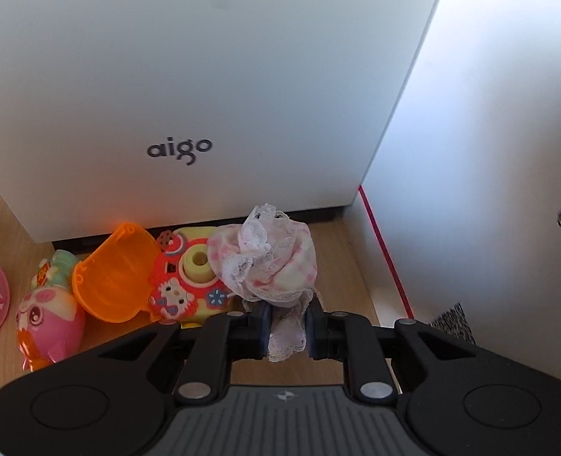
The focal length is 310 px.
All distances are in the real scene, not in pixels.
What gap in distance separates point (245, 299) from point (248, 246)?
21mm

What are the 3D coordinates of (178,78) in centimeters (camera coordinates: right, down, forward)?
(-4.7, -6.9, 12.5)

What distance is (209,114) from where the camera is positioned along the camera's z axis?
0.478 feet

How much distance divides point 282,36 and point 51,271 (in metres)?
0.170

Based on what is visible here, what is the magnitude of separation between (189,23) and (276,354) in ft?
0.480

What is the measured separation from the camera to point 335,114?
158mm

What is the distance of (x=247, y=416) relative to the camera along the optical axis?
1.96 inches

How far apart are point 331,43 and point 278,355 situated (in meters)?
0.143

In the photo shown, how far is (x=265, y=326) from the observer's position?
0.098m

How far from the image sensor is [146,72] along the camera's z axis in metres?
0.118

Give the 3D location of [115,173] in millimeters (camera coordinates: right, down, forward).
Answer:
(-95, -31, 157)

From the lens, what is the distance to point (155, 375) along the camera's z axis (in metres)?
0.064

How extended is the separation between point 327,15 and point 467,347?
13.7cm

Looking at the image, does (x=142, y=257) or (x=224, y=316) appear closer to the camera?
(x=224, y=316)

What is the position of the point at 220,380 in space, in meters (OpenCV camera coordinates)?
(-0.013, 0.033, 0.061)

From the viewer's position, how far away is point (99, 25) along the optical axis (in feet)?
0.300

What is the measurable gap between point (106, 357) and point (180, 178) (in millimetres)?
123

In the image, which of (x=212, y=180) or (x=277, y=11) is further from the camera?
(x=212, y=180)

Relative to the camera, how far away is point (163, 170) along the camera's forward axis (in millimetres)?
164

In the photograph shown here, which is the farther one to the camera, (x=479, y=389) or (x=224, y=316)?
(x=224, y=316)

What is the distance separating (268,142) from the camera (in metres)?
0.168

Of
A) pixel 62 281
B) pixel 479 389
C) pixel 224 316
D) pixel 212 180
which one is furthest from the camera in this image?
pixel 212 180

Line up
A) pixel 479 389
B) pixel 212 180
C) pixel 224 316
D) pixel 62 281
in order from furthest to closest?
pixel 212 180, pixel 62 281, pixel 224 316, pixel 479 389
